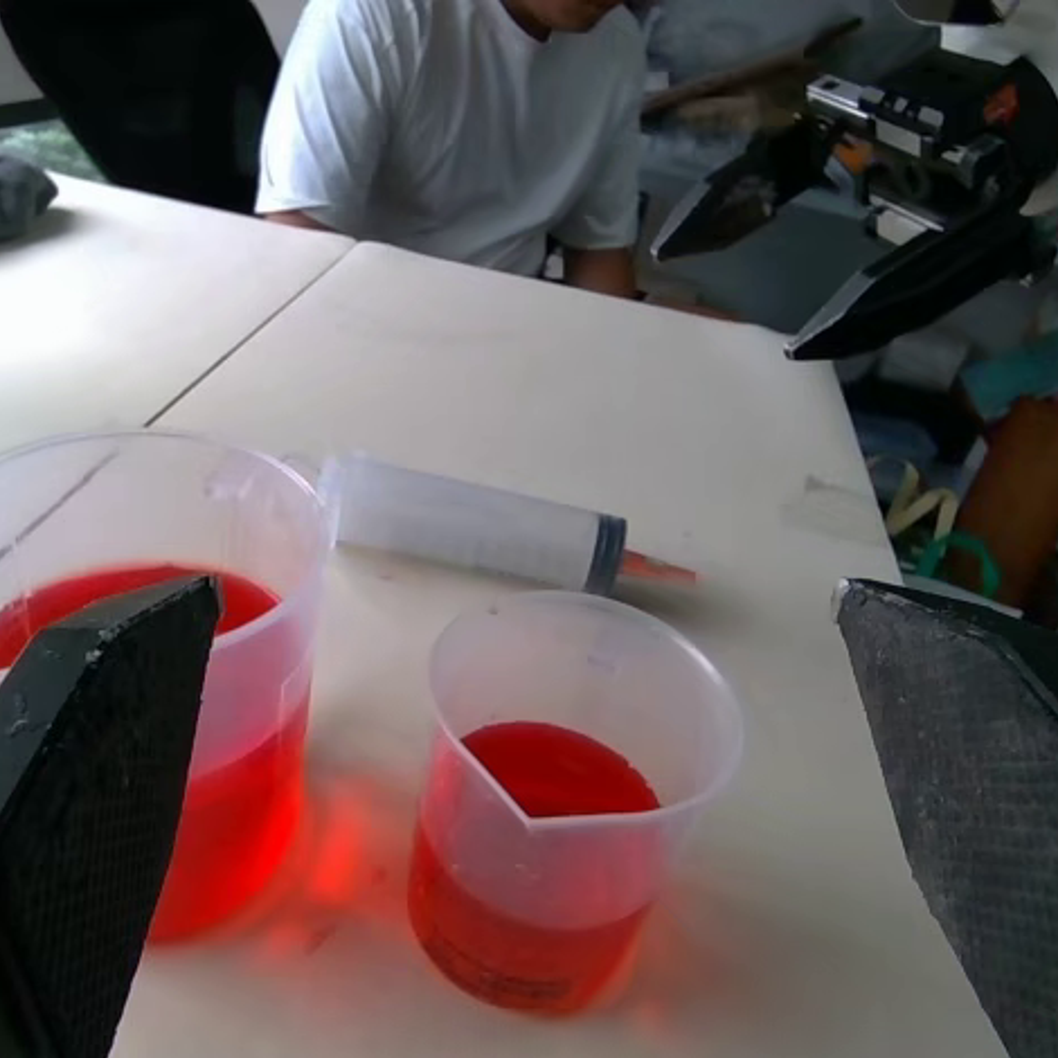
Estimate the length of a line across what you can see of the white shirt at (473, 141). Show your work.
Real span ≈ 43.2 cm
Endpoints: (264, 133), (638, 149)
Span in pixels = √((638 - 264)² + (149 - 133)²) = 374 px
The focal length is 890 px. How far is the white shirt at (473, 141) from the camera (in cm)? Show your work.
Depth = focal length · real span / span in pixels = 890 · 43.2 / 374 = 102.8 cm
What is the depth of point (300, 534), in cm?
23.9
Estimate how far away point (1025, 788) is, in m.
0.07
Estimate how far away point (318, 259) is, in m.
0.68
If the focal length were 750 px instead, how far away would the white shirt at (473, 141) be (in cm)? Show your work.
Depth = focal length · real span / span in pixels = 750 · 43.2 / 374 = 86.6 cm
